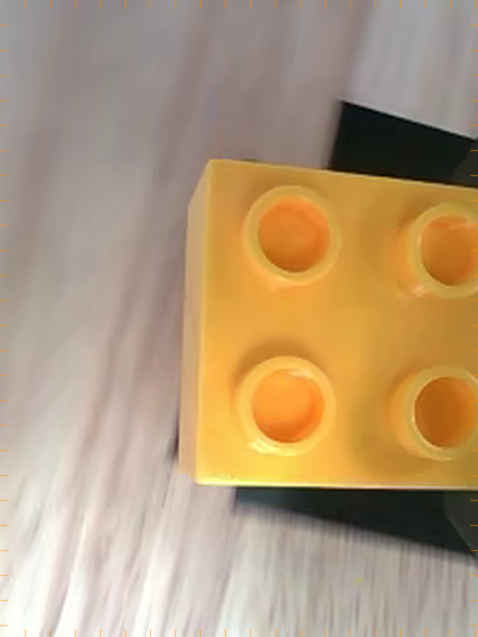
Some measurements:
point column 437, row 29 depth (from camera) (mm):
154
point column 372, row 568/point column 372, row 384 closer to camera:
point column 372, row 384
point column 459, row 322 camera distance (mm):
88
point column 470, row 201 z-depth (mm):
90
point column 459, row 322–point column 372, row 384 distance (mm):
11
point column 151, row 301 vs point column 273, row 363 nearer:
point column 273, row 363
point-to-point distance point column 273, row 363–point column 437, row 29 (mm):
95
